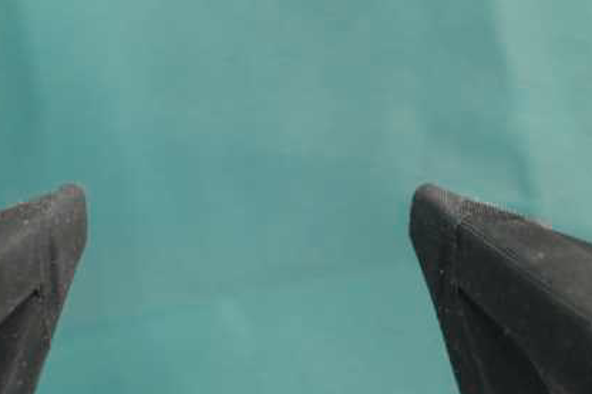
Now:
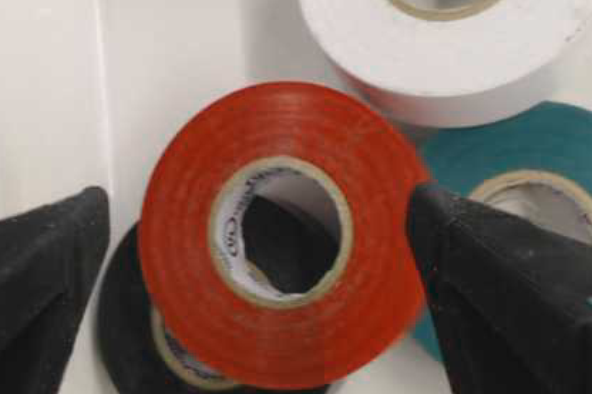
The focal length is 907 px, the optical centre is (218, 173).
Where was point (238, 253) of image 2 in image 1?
out of view
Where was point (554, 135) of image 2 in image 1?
out of view
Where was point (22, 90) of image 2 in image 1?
out of view
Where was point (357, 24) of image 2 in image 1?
out of view
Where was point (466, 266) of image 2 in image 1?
on the gripper
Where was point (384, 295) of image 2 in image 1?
out of view
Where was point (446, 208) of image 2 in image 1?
on the gripper
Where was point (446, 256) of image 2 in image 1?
on the gripper
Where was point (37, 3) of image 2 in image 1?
out of view
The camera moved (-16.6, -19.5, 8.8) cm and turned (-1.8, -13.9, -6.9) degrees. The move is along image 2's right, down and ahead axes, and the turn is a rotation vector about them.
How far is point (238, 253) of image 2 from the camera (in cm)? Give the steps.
In image 1: out of view, so can't triangulate
Depth ≈ 22.4 cm
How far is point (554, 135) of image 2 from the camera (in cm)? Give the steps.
In image 1: out of view, so can't triangulate
Depth ≈ 21.1 cm
